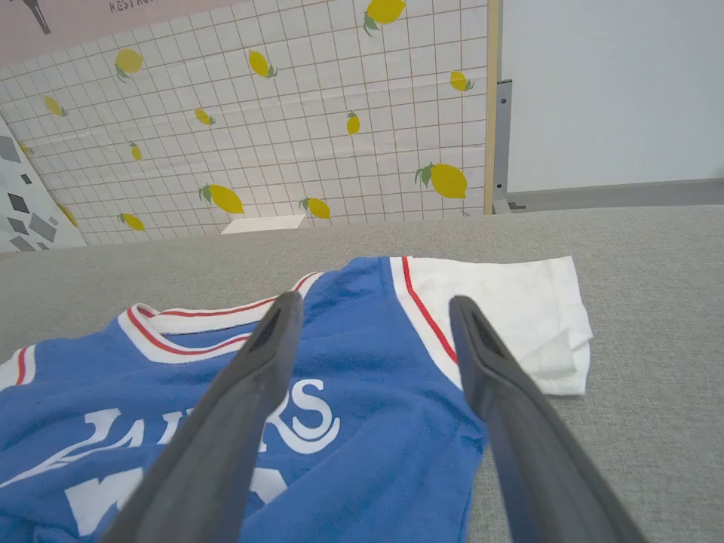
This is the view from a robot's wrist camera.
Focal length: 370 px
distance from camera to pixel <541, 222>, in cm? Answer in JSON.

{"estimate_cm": 37.4}

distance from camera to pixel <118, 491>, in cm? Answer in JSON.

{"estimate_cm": 18.6}

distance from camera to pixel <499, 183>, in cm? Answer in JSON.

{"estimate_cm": 99.5}

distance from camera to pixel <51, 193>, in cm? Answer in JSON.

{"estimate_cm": 110.6}

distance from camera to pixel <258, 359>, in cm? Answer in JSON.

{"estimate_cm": 8.6}

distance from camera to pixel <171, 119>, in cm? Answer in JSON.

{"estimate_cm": 90.0}

